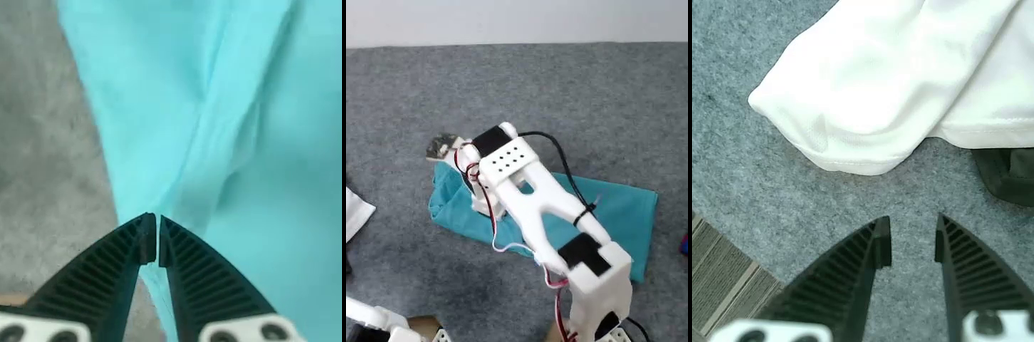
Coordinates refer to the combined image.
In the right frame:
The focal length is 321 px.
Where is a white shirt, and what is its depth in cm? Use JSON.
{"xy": [953, 63], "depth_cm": 15.5}
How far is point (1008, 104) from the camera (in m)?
0.169
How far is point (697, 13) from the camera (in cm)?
21.0
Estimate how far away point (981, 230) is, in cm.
20.5
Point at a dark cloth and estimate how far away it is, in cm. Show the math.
Pixel: (1016, 175)
Opposite edges: (1015, 149), (1018, 204)
Apparent span = √((1018 − 1015)² + (204 − 149)²) = 55 px
True span ≈ 3.3 cm
Depth = focal length × true span ÷ apparent span = 321 × 3.3 ÷ 55 = 19.3 cm
